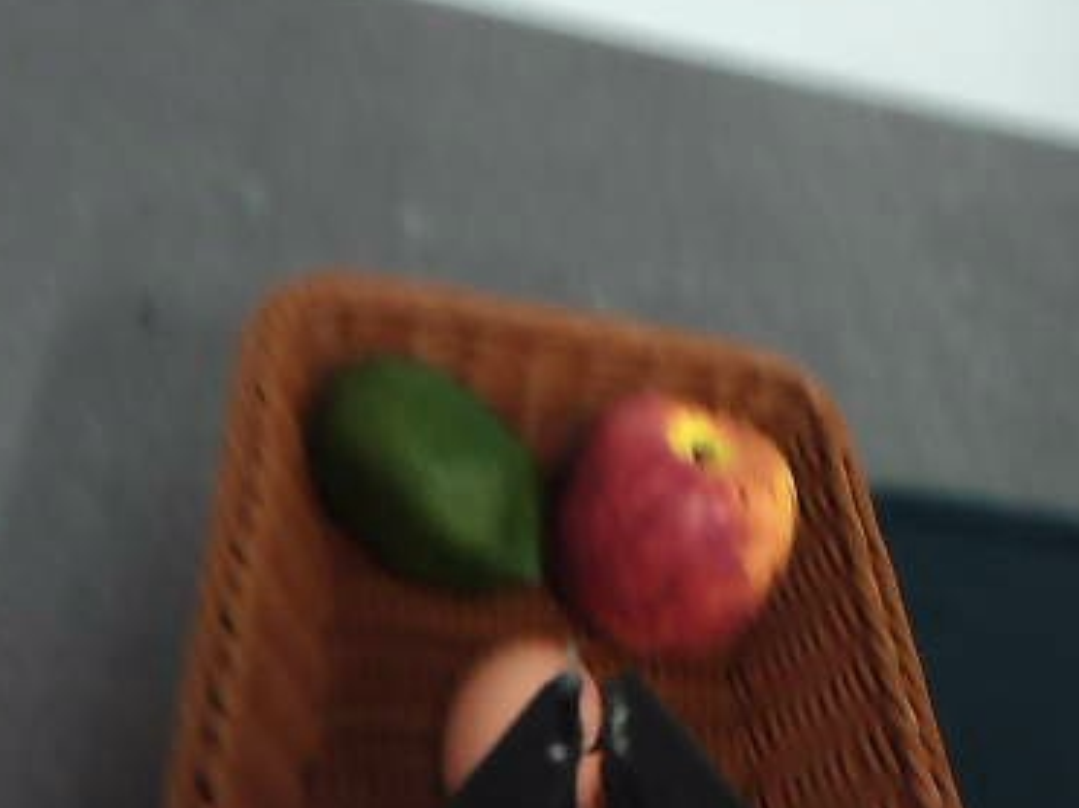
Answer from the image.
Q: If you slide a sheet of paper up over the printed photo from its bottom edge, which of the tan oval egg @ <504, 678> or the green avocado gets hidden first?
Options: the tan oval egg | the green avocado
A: the tan oval egg
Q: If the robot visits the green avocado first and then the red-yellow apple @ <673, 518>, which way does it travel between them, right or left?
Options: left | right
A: right
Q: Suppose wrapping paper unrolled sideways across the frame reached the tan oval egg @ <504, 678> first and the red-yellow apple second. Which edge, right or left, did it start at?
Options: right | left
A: left
